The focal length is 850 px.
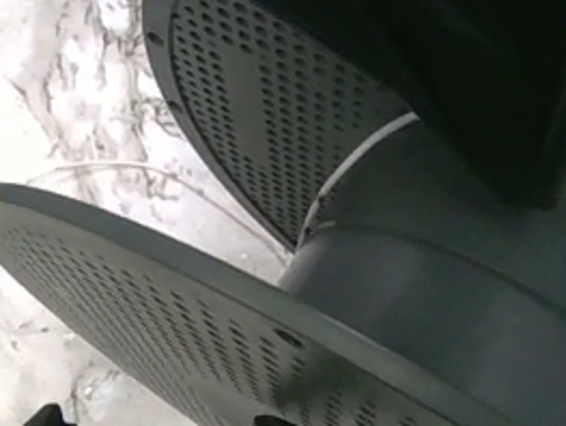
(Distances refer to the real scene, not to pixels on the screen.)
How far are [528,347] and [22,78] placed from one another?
0.291 metres

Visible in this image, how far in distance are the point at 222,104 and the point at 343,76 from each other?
1.50 inches

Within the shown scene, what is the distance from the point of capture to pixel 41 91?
0.364 meters

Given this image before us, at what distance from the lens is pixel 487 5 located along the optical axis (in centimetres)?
10.3

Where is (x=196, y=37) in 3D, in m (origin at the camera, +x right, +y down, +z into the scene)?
(-0.017, -0.034, 0.170)

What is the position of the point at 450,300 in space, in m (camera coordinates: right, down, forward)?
(0.027, 0.014, 0.138)

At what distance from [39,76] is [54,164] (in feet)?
0.153

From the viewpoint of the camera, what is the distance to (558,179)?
125mm

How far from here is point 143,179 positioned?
1.104 ft

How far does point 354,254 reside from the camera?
0.489 feet

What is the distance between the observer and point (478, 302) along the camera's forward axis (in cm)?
13.8

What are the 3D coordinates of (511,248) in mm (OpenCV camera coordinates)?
(36, 6, 141)

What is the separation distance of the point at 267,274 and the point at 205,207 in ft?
0.125

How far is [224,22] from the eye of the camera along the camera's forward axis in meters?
0.161

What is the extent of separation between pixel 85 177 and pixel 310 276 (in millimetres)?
210

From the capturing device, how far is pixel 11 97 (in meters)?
0.366

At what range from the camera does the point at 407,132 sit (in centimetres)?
15.6
